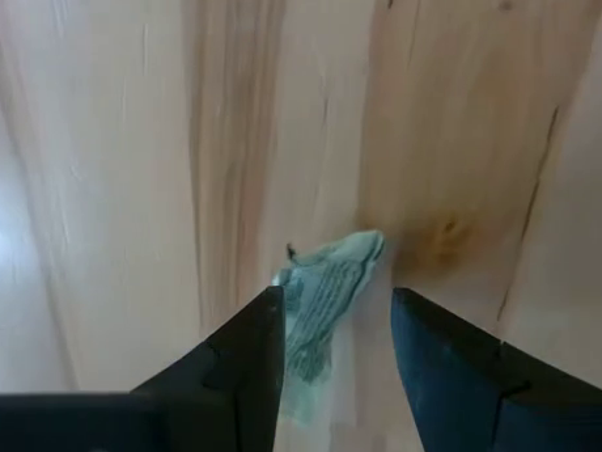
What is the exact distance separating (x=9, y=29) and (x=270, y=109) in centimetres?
7.0

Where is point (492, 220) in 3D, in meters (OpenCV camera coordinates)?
(0.046, -0.001, 0.101)

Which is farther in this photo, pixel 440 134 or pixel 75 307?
pixel 75 307

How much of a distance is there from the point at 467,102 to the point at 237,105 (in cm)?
5.3

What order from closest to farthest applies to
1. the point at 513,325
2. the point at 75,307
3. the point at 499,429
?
the point at 499,429 < the point at 513,325 < the point at 75,307

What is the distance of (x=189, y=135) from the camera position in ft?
0.35

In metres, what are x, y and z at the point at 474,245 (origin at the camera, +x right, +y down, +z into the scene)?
(0.043, 0.005, 0.104)

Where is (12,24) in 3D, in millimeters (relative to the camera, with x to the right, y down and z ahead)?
(-73, -51, 106)

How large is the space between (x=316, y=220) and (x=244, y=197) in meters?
0.02

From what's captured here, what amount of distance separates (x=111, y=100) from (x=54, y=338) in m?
0.09

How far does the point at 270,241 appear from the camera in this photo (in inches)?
4.56

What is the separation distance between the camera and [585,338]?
108 millimetres

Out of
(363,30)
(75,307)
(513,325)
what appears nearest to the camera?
(363,30)

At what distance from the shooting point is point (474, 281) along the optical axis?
108 millimetres

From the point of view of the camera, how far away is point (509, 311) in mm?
110

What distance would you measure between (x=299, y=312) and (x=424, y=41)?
71 mm

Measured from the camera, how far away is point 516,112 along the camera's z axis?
0.297ft

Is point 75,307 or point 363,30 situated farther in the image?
point 75,307

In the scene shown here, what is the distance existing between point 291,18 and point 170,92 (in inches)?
1.36

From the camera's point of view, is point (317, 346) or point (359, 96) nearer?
point (359, 96)

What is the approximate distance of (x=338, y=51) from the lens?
3.67 inches

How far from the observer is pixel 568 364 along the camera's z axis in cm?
11.3

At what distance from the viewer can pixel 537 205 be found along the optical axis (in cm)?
9.7
